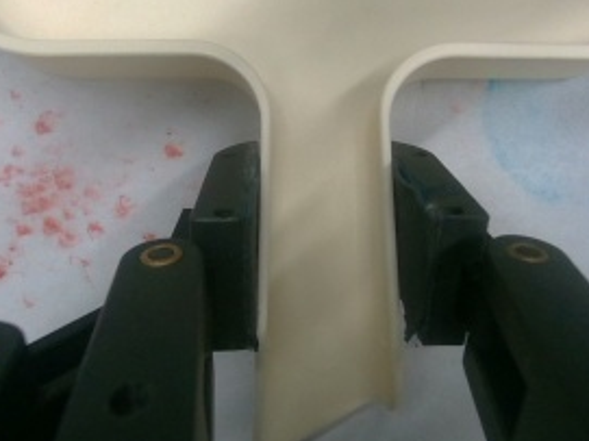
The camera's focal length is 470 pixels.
Question: is there a pale blue stain here
(yes/no)
Answer: Yes.

Question: what depth is the point at (346,413) at
Tell me briefly.
Answer: About 9.6 cm.

